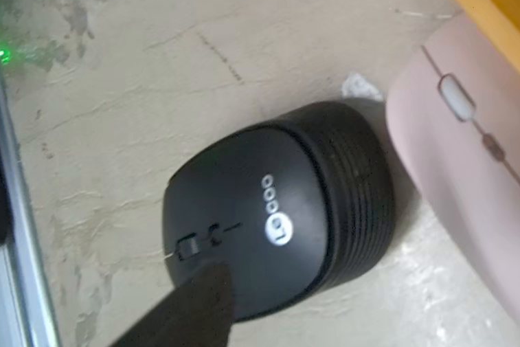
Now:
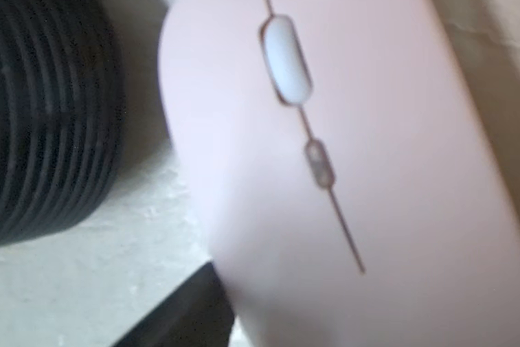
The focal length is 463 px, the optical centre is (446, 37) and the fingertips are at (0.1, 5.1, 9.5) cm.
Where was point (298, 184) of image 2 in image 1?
[485, 164]
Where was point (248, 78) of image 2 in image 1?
[439, 115]
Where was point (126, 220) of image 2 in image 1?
[408, 253]
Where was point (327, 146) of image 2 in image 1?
[494, 135]
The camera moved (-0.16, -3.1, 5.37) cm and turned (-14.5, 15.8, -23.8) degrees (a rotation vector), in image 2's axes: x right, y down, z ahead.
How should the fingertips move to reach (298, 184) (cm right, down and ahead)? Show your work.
Match in image 1: (485, 164)
Lens distortion: small
Without the rotation = (485, 164) rotated by (14.5, -15.8, 23.8) degrees = (330, 27)
Parallax in y = 27 - 184 = -157 px
Pixels from centre = 27 - 37 = -10 px
Depth = (focal length * move down - pixels from centre * move ahead) / parallax = (463 * (-3.1) - (-10) * 5.37) / (-157) = (-1435.3 - (-53.7)) / (-157) = -1381.6 / (-157) = 8.8 cm
Right of the camera ~ -2.8 cm
Down from the camera ~ 2.6 cm
Offset = (right, down, depth) - fingertips = (-2.8, 2.6, 8.8) - (0.1, 5.1, 9.5) = (-2.9, -2.5, -0.7) cm
Is that point where the fingertips would close? no
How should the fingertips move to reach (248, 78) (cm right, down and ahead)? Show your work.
Match in image 1: (439, 115)
Lens distortion: small
Without the rotation = (439, 115) rotated by (14.5, -15.8, 23.8) degrees = (303, -37)
Parallax in y = -37 - 78 = -115 px
Pixels from centre = -37 - 37 = -74 px
Depth = (focal length * move down - pixels from centre * move ahead) / parallax = (463 * (-3.1) - (-74) * 5.37) / (-115) = (-1435.3 - (-397.38)) / (-115) = -1037.92 / (-115) = 9.0 cm
Right of the camera = (x - centre x) * depth / focal length = (248 - 446) * 9.0 / 463 = -3.8 cm
Down from the camera = (y - centre y) * depth / focal length = (78 - 37) * 9.0 / 463 = 0.8 cm
Offset = (right, down, depth) - fingertips = (-3.8, 0.8, 9.0) - (0.1, 5.1, 9.5) = (-3.9, -4.3, -0.5) cm
Is that point where the fingertips would close? no
